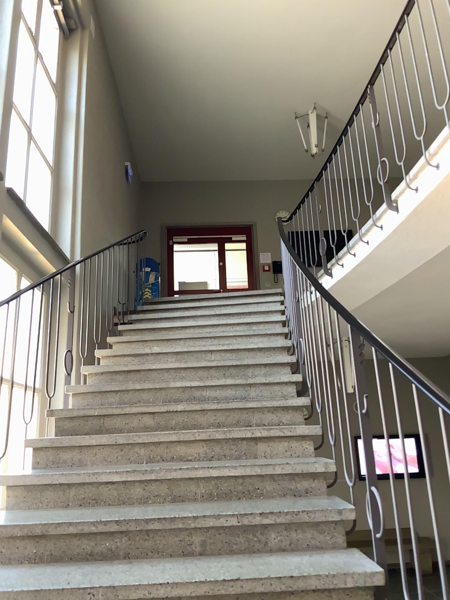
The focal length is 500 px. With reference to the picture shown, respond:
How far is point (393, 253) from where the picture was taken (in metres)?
3.84

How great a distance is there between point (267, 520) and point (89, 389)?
1.92m

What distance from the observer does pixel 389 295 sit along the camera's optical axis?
4.66m

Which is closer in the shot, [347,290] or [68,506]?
[68,506]

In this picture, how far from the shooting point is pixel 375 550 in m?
1.81

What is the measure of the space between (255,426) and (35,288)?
61.7 inches

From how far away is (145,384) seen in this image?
3.59 metres

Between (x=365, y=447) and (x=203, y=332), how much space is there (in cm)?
254

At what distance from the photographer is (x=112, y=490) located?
7.68 feet

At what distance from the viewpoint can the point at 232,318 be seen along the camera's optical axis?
4.72 m

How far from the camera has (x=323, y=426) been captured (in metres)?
2.73

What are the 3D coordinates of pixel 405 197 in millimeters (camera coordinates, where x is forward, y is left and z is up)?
(3242, -1179, 629)

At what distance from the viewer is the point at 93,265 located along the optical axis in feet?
14.0

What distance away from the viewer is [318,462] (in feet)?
7.87

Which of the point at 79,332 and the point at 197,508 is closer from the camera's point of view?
the point at 197,508

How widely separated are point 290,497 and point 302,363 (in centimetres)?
127

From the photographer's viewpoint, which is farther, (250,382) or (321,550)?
(250,382)

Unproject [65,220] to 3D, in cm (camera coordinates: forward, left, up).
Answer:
(468, 148, 69)

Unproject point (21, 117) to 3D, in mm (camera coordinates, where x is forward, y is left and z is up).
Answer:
(3426, 1394, 1212)

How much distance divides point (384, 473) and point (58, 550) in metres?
1.31

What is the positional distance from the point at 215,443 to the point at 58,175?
3140mm

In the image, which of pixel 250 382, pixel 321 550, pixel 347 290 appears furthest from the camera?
pixel 347 290

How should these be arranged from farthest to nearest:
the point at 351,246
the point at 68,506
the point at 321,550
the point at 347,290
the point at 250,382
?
1. the point at 347,290
2. the point at 351,246
3. the point at 250,382
4. the point at 68,506
5. the point at 321,550
